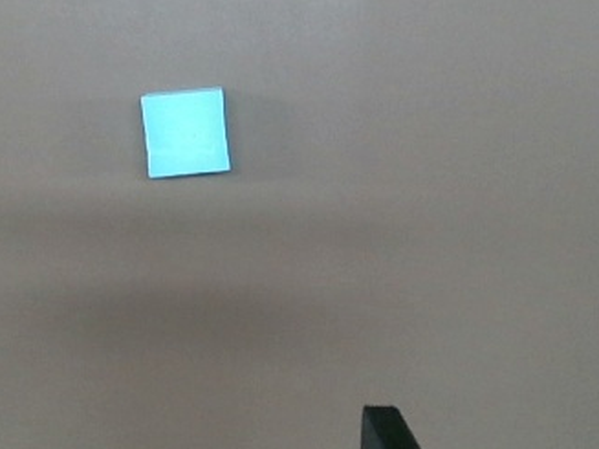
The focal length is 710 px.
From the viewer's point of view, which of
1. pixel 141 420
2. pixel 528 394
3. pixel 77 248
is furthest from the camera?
pixel 528 394

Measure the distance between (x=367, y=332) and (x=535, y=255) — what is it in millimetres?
155

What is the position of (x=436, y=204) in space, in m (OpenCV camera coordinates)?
(0.111, -0.018, 0.608)

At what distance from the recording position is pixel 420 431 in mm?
656

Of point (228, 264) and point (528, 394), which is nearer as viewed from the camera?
point (228, 264)

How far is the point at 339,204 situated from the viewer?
0.597 meters

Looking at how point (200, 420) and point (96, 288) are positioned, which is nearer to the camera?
point (96, 288)

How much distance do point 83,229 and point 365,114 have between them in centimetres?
25.0

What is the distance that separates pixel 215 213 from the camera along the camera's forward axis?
58.5cm

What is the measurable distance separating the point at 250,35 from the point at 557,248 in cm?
31.3

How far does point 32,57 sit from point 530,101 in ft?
1.323

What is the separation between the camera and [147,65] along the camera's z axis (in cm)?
54.7

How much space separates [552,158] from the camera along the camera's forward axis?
0.612m

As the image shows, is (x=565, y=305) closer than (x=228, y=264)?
No

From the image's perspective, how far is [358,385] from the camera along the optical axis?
0.639 m

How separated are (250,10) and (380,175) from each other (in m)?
0.171

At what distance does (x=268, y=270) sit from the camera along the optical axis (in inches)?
23.73

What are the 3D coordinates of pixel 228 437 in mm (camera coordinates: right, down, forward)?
(-64, 184, 635)

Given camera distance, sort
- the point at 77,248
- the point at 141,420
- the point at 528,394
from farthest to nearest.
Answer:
1. the point at 528,394
2. the point at 141,420
3. the point at 77,248

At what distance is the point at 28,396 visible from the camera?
60.2 cm

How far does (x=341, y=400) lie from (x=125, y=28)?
364 mm

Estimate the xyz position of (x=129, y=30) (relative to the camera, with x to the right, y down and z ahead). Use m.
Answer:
(-0.134, -0.153, 0.539)

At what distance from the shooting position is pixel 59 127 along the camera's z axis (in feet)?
1.804
